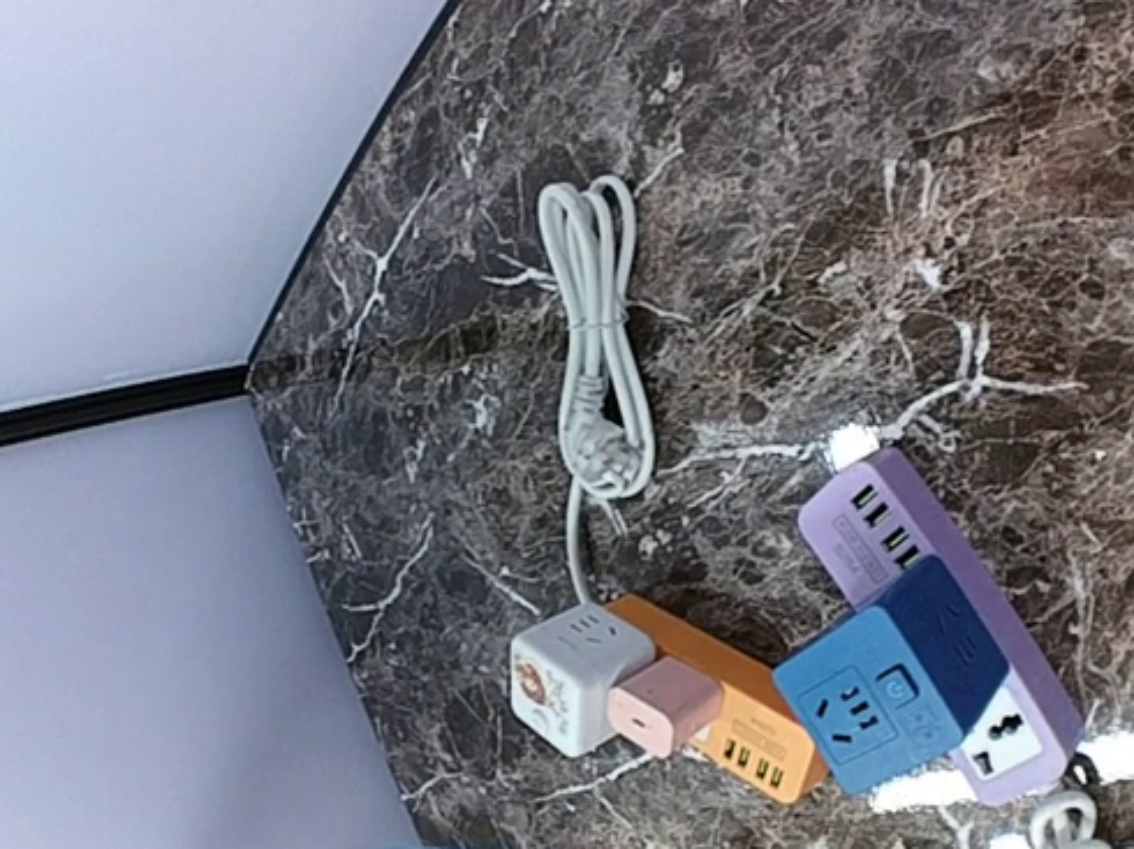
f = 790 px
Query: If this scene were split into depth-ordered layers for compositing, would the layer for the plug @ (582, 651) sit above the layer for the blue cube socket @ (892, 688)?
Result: no
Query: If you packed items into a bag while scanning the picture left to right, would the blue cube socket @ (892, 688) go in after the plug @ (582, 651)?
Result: yes
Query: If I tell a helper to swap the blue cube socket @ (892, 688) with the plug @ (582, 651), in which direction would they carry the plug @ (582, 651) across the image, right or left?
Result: right
